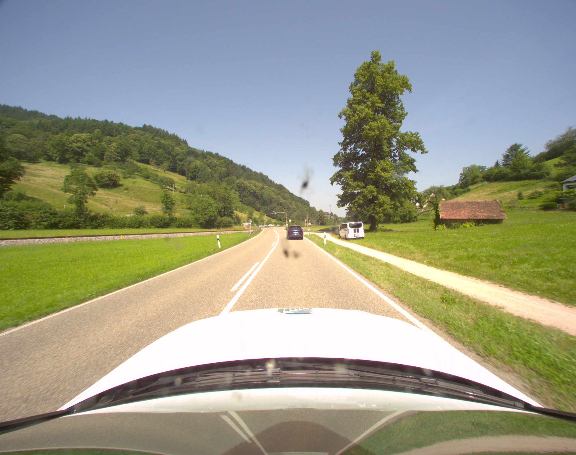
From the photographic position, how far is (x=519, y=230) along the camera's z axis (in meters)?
17.4

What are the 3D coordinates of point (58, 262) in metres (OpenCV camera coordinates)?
(-13.03, 1.99, 12.04)

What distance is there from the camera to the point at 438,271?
7561mm

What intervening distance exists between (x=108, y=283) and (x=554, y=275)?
12.7m

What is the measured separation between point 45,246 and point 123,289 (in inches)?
946

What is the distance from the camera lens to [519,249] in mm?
8669

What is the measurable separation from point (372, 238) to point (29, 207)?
226ft

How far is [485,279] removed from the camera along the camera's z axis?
623 centimetres

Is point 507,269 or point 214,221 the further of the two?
point 214,221

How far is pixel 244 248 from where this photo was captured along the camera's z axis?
1581cm

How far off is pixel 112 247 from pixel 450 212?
3872cm

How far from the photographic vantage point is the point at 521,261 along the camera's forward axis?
7.48 meters

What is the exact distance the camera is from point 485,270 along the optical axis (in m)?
6.86

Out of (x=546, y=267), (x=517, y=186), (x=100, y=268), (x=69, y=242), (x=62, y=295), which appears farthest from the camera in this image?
(x=517, y=186)

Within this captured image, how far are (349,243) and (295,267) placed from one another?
1216cm

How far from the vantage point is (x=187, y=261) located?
1011 cm

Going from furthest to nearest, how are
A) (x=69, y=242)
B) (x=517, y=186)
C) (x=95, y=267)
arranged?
(x=517, y=186)
(x=69, y=242)
(x=95, y=267)

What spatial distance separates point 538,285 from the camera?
5.33 meters

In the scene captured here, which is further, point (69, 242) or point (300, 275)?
point (69, 242)

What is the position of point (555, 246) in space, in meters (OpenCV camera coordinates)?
(11.83, 0.89, 9.68)

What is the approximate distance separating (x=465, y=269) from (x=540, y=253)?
11.3ft

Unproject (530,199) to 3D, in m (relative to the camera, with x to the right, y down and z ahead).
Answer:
(67.49, -7.52, 61.03)

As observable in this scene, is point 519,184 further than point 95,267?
Yes
